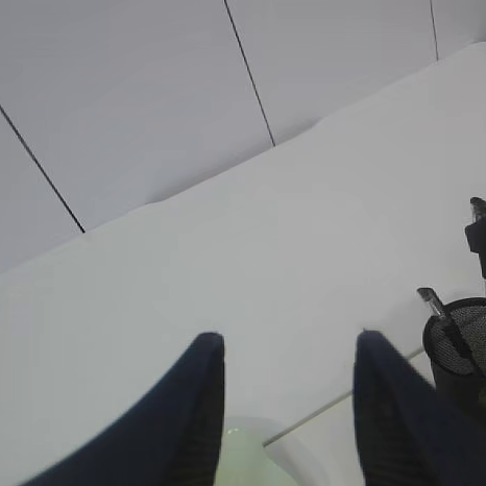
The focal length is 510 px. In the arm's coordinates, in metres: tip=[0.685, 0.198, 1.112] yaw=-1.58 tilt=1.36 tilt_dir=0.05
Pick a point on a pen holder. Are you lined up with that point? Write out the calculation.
Pen holder: at (483, 364)
Where the gripper would land, going straight down: below the image
Gap right in the image: about 0.095 m
Gap up in the image: about 0.216 m
Image right, in the arm's axes = (cos(yaw), sin(yaw)) = (cos(-1.58), sin(-1.58)) = (-0.009, -1.000)
Image up, in the arm's axes = (-sin(yaw), cos(yaw)) = (1.000, -0.009)
Move = gap right * image right + gap up * image up = 0.095 * (-0.009, -1.000) + 0.216 * (1.000, -0.009) = (0.215, -0.097) m
New position = tip + move = (0.685, 0.198) + (0.215, -0.097) = (0.900, 0.101) m
Length of the move = sqrt(0.215^2 + (-0.097)^2) = 0.236 m
Lined up (within 0.02 m)? 0.236 >= 0.02, so no
